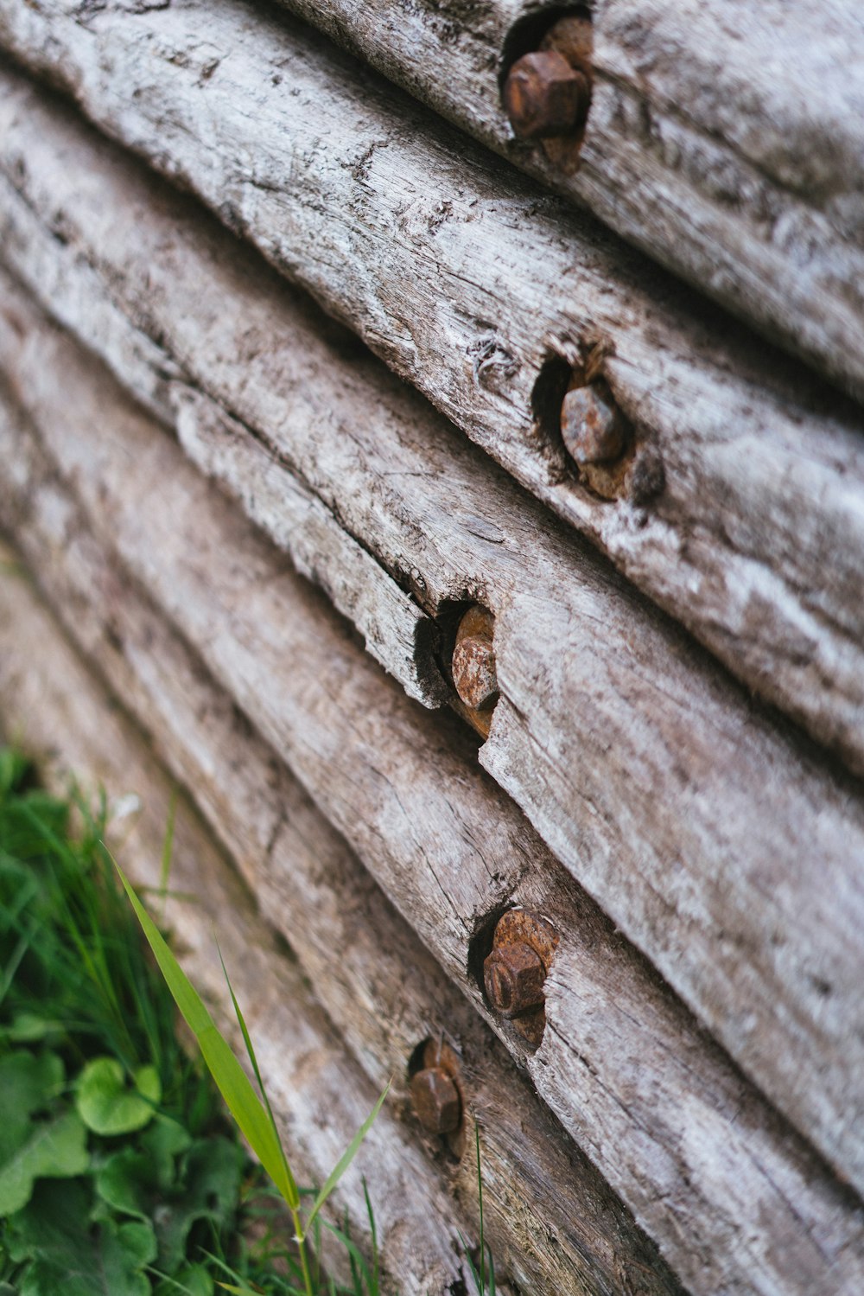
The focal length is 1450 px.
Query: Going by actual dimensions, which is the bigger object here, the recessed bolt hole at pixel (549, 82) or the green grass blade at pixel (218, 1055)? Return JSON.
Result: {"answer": "green grass blade"}
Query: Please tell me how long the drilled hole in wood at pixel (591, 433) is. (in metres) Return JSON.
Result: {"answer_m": 0.051}
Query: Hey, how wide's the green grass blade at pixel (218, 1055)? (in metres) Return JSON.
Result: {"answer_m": 0.008}
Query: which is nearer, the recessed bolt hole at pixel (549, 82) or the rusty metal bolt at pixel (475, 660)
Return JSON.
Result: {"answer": "recessed bolt hole"}
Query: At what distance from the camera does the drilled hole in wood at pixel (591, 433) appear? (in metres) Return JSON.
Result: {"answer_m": 0.420}
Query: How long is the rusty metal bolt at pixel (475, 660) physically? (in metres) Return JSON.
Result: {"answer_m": 0.034}
